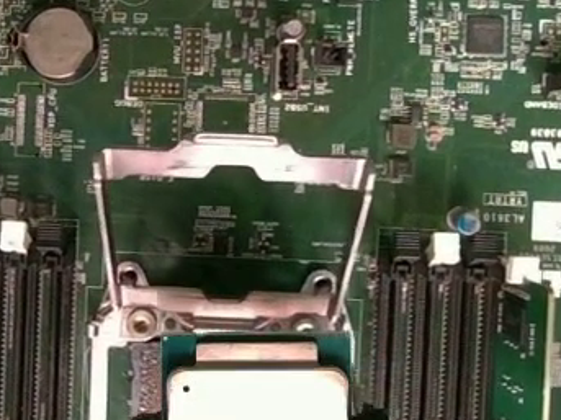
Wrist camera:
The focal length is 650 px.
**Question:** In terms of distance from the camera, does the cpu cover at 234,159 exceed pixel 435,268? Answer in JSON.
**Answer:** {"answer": false}

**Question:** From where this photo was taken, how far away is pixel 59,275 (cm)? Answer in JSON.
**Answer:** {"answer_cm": 18.2}

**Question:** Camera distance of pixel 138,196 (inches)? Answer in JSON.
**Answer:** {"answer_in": 7.3}

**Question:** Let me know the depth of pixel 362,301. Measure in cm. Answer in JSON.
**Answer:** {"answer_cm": 19.3}

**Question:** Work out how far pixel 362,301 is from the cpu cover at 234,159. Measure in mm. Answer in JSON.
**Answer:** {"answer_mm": 74}

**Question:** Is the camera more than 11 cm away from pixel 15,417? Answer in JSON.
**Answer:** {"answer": true}

